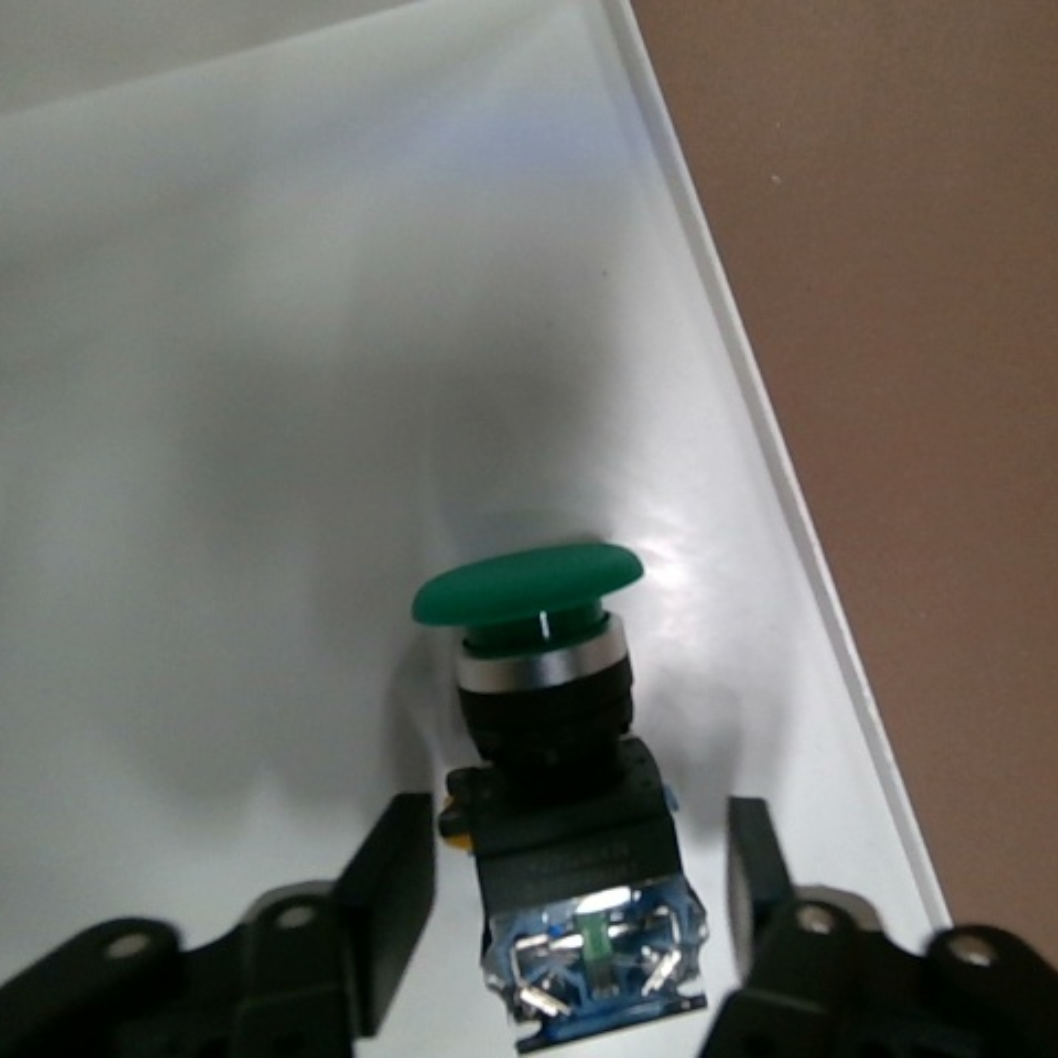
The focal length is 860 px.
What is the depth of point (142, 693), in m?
0.177
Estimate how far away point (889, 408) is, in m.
0.242
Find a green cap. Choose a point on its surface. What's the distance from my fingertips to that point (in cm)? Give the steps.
Where the fingertips would meet: pixel (586, 843), depth ~ 16.4 cm
Green cap: pixel (532, 591), depth ~ 14.1 cm
Ahead = object depth - fingertip depth = 14.1 - 16.4 = -2.3 cm
Right of the fingertips ~ -0.7 cm
Down from the fingertips ~ -5.0 cm
Total distance = sqrt(ahead**2 + right**2 + down**2) = sqrt((-2.3)**2 + (-0.7)**2 + (-5.0)**2) = 5.5 cm
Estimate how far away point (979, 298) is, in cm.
24.4
